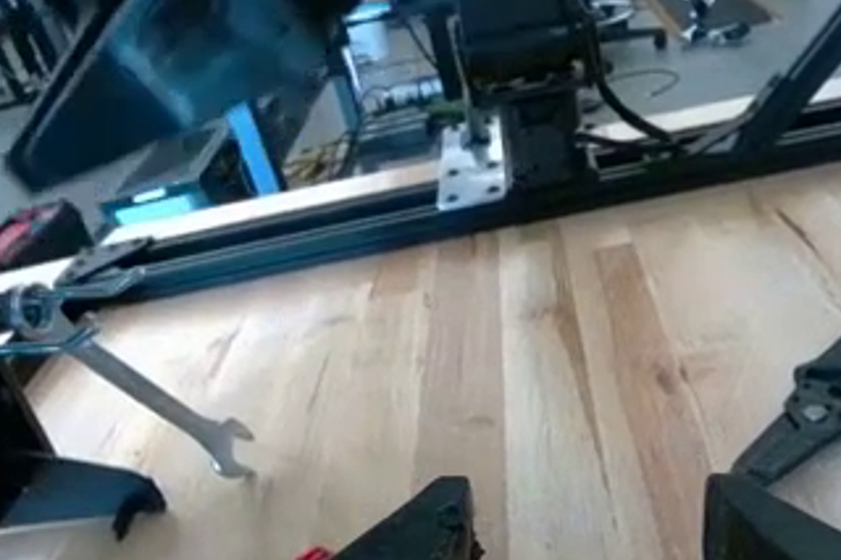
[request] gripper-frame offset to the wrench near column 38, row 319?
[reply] Using the gripper's own axes, the move from the fingertips to the wrench near column 38, row 319 is 8.2 in to the left, 1.8 in down and 9.3 in forward.
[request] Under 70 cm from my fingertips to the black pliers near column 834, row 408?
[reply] Yes
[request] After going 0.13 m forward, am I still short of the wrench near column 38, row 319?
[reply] Yes
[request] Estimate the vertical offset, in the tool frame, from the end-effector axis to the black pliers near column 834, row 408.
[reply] The up/down offset of the black pliers near column 834, row 408 from the tool axis, in gripper coordinates, is 3.3 in down.
